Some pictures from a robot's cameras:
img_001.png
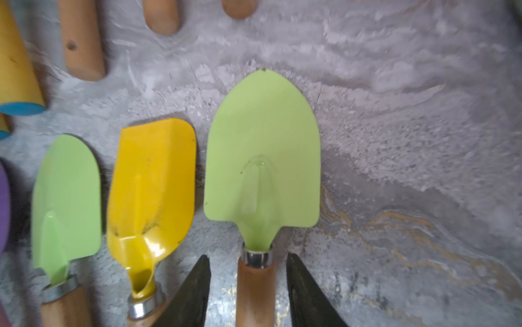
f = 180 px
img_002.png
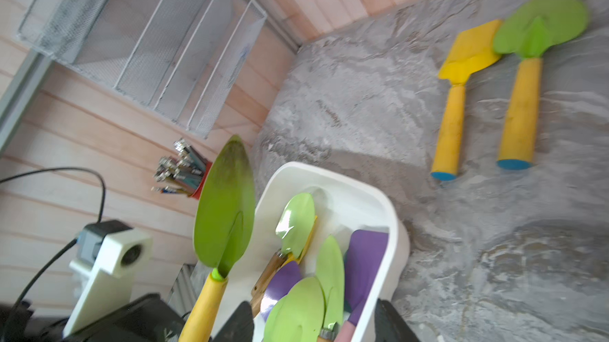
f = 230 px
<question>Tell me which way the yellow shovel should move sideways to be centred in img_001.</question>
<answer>right</answer>
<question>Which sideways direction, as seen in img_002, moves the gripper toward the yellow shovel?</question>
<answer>right</answer>
